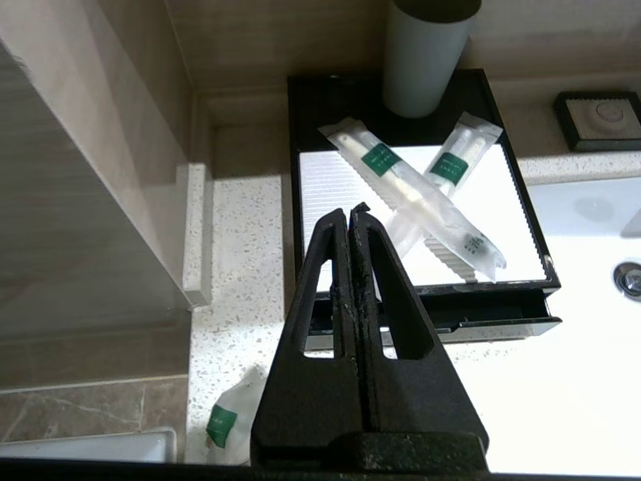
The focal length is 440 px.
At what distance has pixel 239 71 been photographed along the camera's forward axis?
1.548 feet

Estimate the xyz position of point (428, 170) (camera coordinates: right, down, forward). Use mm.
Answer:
(98, -64, 401)

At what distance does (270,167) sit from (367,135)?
134 mm

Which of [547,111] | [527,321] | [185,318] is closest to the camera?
[527,321]

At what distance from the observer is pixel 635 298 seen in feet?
1.902

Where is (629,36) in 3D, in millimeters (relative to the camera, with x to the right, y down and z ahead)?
(341, -225, 485)

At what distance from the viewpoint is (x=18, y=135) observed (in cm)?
20.0

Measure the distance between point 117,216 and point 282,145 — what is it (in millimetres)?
279

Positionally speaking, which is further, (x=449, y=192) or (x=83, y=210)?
(x=449, y=192)

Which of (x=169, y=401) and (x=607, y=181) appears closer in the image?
(x=607, y=181)

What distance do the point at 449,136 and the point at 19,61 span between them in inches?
13.85

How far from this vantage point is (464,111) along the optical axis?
17.76 inches

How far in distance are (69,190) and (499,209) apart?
13.22 inches

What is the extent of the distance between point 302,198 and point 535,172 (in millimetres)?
279

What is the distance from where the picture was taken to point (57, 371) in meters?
0.559

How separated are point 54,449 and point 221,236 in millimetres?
397

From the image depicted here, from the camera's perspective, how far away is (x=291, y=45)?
0.451 m

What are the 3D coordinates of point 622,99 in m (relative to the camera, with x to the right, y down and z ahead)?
(0.361, -0.168, 0.526)

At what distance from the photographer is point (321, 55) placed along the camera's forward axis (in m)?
0.464

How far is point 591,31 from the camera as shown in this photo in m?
0.475

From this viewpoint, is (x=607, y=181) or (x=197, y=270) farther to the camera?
(x=607, y=181)

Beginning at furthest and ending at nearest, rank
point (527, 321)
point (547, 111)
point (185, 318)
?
point (547, 111), point (185, 318), point (527, 321)

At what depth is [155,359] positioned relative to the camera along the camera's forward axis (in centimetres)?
55.1
